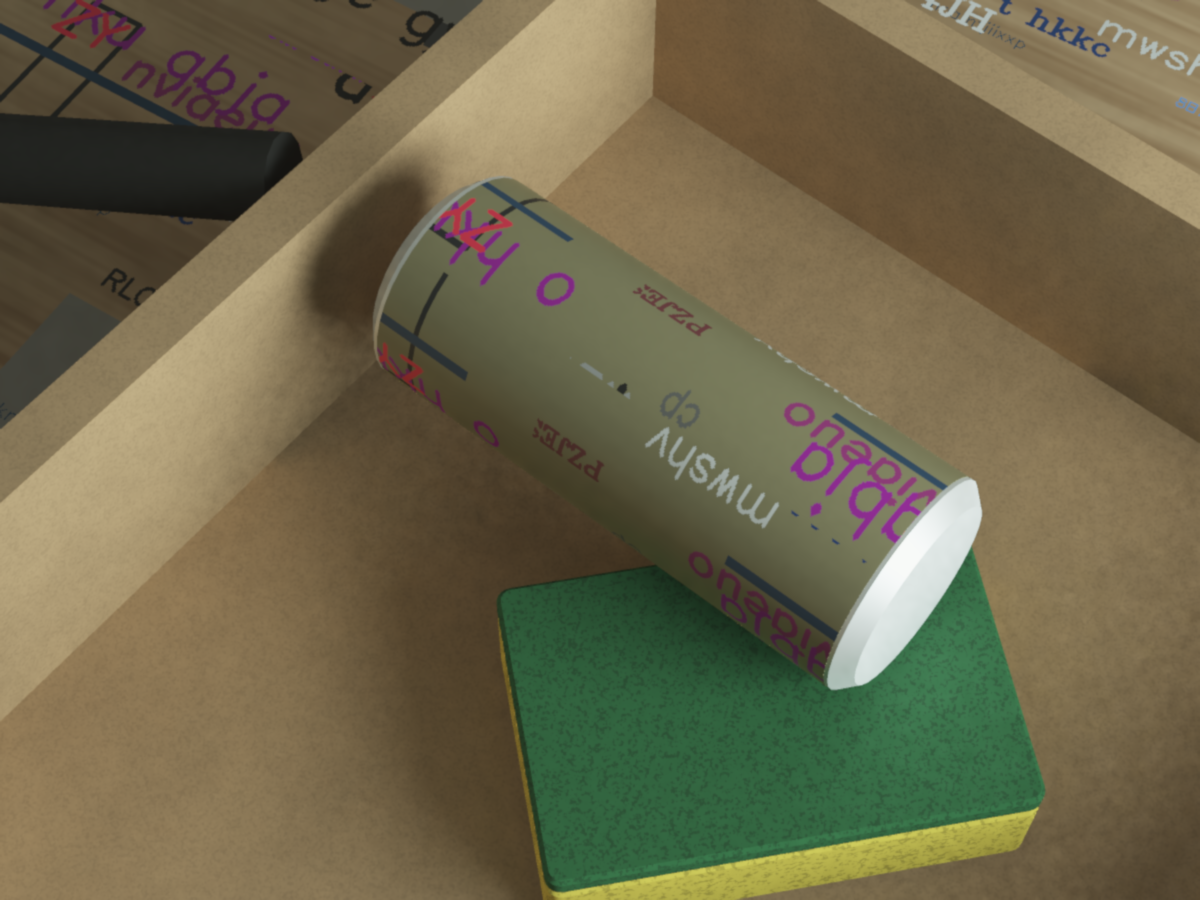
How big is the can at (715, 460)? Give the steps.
True size ≈ 13.9 cm
Edge pixels: (399, 249), (934, 606)
Size in pixels = √((934 − 399)² + (606 − 249)²) = 643 px
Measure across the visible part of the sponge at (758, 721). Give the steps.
True size ≈ 10.9 cm
Edge pixels: (519, 760), (1012, 681)
Size in pixels = √((1012 − 519)² + (760 − 681)²) = 499 px
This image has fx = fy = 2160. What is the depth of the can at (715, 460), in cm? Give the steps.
Distance = focal length × true size / size in pixels = 2160 × 13.9 / 643 = 46.7 cm
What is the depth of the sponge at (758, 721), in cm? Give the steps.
Distance = focal length × true size / size in pixels = 2160 × 10.9 / 499 = 47.2 cm
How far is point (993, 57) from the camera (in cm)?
50.7
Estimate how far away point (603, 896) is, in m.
0.46
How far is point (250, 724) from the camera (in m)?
0.50
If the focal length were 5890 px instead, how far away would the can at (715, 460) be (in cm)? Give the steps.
Distance = focal length × true size / size in pixels = 5890 × 13.9 / 643 = 127.3 cm
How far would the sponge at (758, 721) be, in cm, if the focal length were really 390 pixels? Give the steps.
Distance = focal length × true size / size in pixels = 390 × 10.9 / 499 = 8.5 cm
